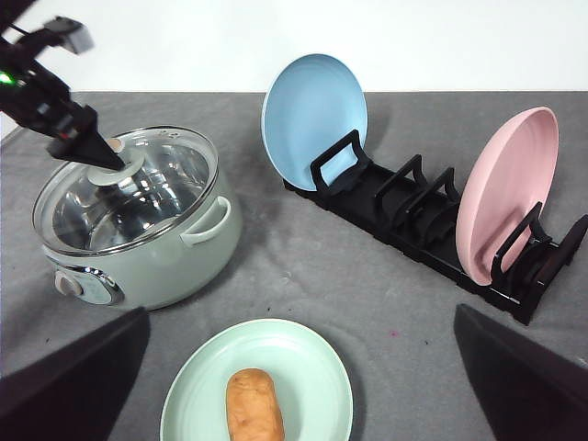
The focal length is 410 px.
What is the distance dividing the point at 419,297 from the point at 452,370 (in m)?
0.096

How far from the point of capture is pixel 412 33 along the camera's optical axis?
2.549 feet

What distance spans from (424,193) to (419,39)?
0.395 metres

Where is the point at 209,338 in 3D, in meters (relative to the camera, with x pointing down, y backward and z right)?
(0.150, -0.523, -0.116)

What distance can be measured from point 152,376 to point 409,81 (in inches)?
27.57

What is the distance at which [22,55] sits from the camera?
38.5 cm

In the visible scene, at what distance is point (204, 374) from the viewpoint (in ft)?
1.570

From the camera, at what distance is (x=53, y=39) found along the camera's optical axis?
1.343 ft

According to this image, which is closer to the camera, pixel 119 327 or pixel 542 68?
pixel 119 327

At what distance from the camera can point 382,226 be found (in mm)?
577

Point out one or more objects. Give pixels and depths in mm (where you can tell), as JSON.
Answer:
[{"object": "sage-green steamer", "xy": [139, 231]}, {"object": "pale green plate", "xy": [188, 408], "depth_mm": 455}, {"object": "blue plate", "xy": [312, 110], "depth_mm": 647}, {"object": "potato", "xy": [254, 404], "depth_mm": 405}, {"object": "pink plate", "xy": [510, 203], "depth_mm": 522}, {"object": "black dish rack", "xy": [413, 211]}]

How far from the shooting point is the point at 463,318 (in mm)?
105

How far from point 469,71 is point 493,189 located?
0.410 m

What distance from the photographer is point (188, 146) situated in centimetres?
58.5

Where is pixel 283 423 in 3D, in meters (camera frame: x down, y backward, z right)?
(0.203, -0.415, -0.019)

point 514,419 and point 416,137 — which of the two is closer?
point 514,419

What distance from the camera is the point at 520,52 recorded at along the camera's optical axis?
0.749 meters

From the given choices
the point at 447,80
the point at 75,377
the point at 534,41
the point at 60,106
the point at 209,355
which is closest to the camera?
the point at 75,377
